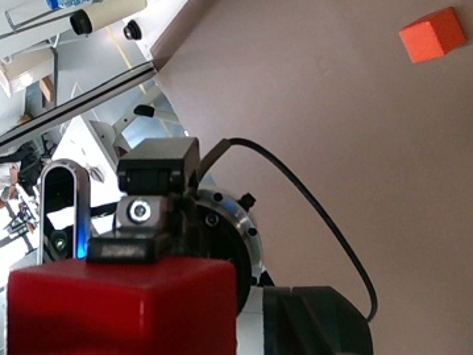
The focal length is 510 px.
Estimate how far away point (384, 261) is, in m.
1.03
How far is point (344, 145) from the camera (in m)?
0.97
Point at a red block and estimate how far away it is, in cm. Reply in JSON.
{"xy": [119, 347], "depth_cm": 12.9}
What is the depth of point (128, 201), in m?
0.20
